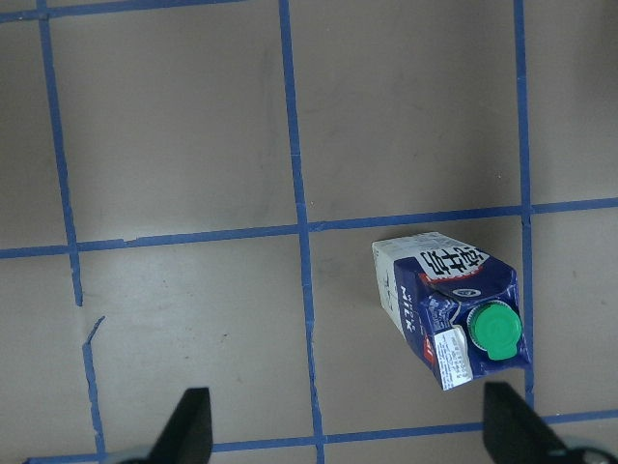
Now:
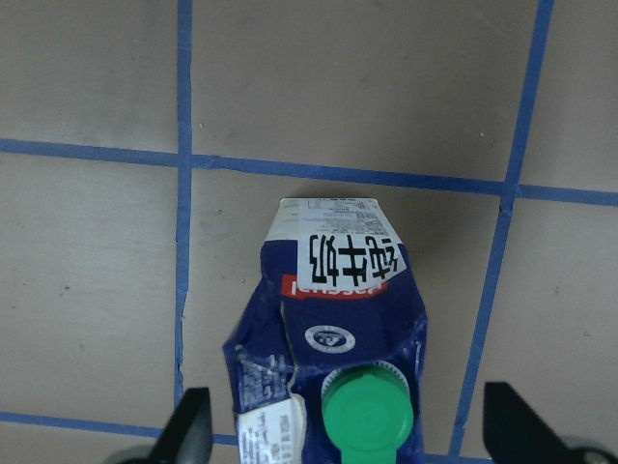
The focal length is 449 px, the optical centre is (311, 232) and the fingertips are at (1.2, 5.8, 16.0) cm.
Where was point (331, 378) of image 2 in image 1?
[472, 312]
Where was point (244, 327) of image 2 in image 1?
[421, 293]
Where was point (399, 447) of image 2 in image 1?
[517, 342]
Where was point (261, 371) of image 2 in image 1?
[437, 313]
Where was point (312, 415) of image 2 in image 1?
[466, 334]
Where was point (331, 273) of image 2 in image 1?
[444, 268]
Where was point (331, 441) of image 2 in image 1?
[480, 347]
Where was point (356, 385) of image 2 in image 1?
[488, 311]
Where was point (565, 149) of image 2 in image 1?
[556, 176]
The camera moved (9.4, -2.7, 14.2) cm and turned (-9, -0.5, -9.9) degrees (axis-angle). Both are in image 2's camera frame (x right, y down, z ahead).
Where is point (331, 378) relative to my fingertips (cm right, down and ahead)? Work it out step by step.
In image 1: (472, 312)
Lens distortion: small
Without the rotation = (472, 312) rotated by (9, 0.5, 9.9) degrees = (463, 267)
Disparity in x = 463 − 331 = 132 px
Pixels from centre = 463 − 311 = 152 px
Depth = (focal length × move right − pixels from centre × move ahead) / disparity = (449 × 9.4 − 152 × 14.2) / 132 = (4220.6 − 2158.4) / 132 = 2062.2 / 132 = 15.6 cm
Right of the camera = (x − centre x) × depth / focal length = (331 − 311) × 15.6 / 449 = 0.7 cm
Down from the camera = (y − centre y) × depth / focal length = (378 − 232) × 15.6 / 449 = 5.1 cm
From the fingertips = (right, down, depth) − fingertips = (0.7, 5.1, 15.6) − (1.2, 5.8, 16.0) = (-0.5, -0.7, -0.4) cm
Between the fingers? yes
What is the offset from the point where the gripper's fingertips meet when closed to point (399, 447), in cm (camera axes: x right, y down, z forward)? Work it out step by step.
In image 1: (517, 342)
Lens distortion: small
Without the rotation = (517, 342) rotated by (9, 0.5, 9.9) degrees = (500, 303)
Disparity in y = 303 − 447 = -144 px
Pixels from centre = 303 − 232 = 71 px
Depth = (focal length × move down − pixels from centre × move ahead) / disparity = (449 × (-2.7) − 71 × 14.2) / (-144) = (-1212.3 − 1008.2) / (-144) = -2220.5 / (-144) = 15.4 cm
Right of the camera = (x − centre x) × depth / focal length = (399 − 311) × 15.4 / 449 = 3.0 cm
Down from the camera = (y − centre y) × depth / focal length = (447 − 232) × 15.4 / 449 = 7.4 cm
From the fingertips = (right, down, depth) − fingertips = (3.0, 7.4, 15.4) − (1.2, 5.8, 16.0) = (1.8, 1.6, -0.6) cm
Between the fingers? maybe
